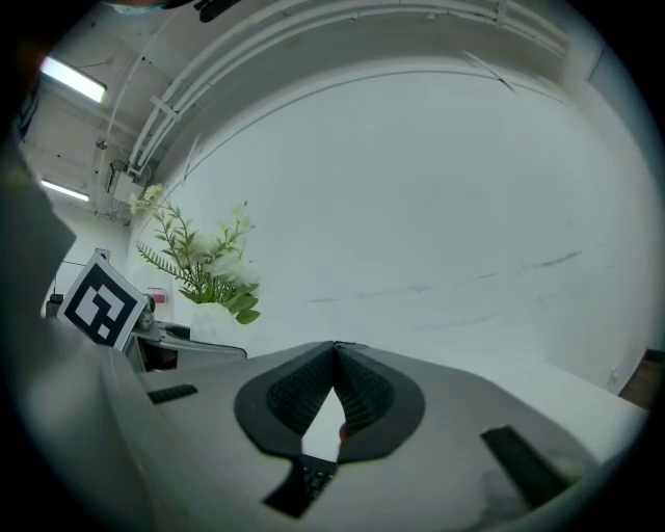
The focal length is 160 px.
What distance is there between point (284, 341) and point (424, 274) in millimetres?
501

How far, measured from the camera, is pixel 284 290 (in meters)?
0.54

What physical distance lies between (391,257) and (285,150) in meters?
0.71

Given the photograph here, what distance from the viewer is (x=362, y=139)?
0.54 meters

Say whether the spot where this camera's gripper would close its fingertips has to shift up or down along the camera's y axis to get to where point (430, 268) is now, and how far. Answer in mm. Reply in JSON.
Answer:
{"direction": "up", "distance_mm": 38}

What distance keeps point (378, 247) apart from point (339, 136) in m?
0.53

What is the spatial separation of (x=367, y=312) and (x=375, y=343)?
0.310 feet

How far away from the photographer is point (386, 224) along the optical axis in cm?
46.1

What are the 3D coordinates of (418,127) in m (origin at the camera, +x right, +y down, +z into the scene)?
(0.343, -0.552, 0.471)

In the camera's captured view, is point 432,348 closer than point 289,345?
Yes

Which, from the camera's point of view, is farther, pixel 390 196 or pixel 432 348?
pixel 390 196

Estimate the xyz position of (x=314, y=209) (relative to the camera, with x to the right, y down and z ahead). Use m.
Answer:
(-0.069, -0.195, 0.548)

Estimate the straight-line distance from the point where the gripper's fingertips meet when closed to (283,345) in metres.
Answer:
0.49

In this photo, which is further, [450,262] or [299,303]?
[299,303]

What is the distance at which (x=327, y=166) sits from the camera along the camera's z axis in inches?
22.14

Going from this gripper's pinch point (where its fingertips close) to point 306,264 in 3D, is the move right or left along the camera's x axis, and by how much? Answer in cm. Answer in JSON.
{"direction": "left", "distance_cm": 8.6}

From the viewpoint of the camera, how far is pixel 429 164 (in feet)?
1.45

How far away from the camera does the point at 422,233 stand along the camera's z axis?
0.42 m

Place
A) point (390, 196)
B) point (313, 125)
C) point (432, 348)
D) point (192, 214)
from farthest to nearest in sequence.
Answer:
point (192, 214)
point (313, 125)
point (390, 196)
point (432, 348)

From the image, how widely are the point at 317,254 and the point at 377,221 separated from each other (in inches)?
8.65

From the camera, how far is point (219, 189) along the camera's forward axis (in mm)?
796

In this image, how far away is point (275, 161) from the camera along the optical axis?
0.66 m

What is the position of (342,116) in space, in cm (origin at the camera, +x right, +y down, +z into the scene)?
(4.2, -70.4, 59.2)

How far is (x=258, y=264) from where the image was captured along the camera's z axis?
1.931 feet

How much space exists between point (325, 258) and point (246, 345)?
48.6 centimetres

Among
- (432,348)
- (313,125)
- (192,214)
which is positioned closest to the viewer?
(432,348)

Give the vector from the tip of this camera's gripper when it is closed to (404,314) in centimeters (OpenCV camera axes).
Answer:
(20.6, 9.0, 29.9)
